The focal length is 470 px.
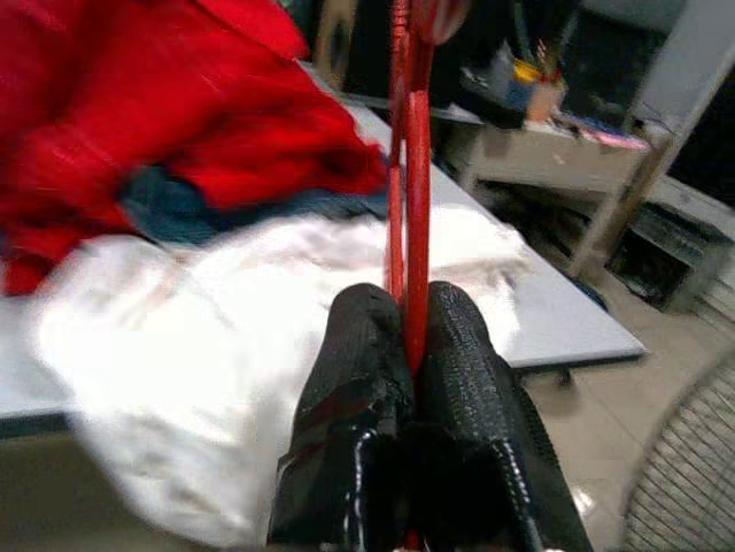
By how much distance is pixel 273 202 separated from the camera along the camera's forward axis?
321mm

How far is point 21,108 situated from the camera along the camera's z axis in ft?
0.885

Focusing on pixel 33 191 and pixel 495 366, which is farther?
pixel 33 191

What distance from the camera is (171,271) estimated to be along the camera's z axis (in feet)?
0.892

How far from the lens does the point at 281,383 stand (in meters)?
0.234

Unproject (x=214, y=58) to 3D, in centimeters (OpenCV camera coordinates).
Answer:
(-10.0, -13.9, 30.1)

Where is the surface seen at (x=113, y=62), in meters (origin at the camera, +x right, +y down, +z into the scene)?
(-0.159, -0.130, 0.289)

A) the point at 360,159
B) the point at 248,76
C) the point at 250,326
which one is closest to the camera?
the point at 250,326

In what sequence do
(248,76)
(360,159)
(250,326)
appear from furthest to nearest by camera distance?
(360,159)
(248,76)
(250,326)

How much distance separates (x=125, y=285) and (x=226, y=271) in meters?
0.054

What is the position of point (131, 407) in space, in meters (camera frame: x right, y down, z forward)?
(-0.106, 0.061, 0.207)

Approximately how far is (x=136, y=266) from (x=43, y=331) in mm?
59

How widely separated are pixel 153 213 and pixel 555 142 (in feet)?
3.390

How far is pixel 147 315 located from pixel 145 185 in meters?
0.082

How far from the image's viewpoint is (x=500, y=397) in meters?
0.061

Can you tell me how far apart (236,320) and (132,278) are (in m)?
0.067

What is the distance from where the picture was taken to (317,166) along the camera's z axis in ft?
1.146

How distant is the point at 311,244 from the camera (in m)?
0.319

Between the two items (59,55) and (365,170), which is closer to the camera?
(59,55)

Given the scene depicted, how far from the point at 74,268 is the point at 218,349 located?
0.099 meters

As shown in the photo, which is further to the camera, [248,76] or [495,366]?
[248,76]

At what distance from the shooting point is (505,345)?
0.325 meters

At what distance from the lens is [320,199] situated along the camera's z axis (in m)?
0.342
